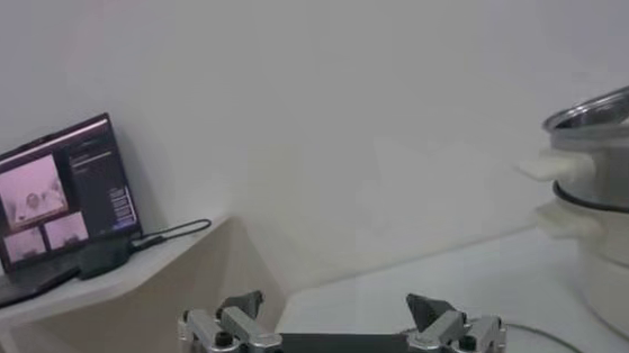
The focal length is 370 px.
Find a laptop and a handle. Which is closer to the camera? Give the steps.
Laptop: pixel (53, 186), depth ≈ 79.0 cm
Handle: pixel (565, 224), depth ≈ 37.0 cm
Compare the depths: 37.0 < 79.0
Answer: handle
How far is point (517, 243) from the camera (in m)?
0.656
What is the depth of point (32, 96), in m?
0.790
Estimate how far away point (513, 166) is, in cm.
67.9
